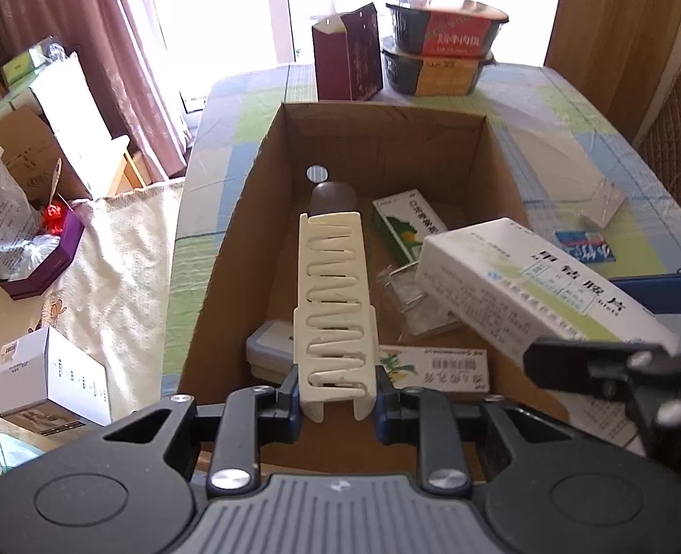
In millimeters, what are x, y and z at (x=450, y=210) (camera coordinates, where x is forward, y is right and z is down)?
(418, 129, -78)

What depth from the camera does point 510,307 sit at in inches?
5.00

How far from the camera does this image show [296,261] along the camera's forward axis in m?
0.379

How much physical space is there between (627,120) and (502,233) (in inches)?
46.16

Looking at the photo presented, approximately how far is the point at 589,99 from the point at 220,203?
39.51 inches

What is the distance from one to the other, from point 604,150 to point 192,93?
1.793 m

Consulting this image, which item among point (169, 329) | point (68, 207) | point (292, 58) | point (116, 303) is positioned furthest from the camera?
point (292, 58)

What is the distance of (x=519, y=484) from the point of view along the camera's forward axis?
53 mm

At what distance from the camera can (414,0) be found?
0.453m

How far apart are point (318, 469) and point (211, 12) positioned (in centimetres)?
178.5

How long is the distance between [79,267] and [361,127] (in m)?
0.761

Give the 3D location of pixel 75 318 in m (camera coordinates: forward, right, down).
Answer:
(0.653, -0.577, 0.088)

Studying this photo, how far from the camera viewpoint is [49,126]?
0.696 meters

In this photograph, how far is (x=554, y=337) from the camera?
11.2 centimetres

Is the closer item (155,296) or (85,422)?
(85,422)

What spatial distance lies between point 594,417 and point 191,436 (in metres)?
0.132

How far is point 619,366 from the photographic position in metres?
0.082

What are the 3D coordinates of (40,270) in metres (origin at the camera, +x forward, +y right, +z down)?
(0.678, -0.724, -0.020)

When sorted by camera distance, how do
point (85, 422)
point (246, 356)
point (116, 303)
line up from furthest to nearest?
point (116, 303) > point (85, 422) > point (246, 356)

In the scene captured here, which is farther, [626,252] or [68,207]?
[68,207]

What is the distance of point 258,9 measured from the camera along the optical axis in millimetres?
1330

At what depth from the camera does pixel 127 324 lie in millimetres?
644
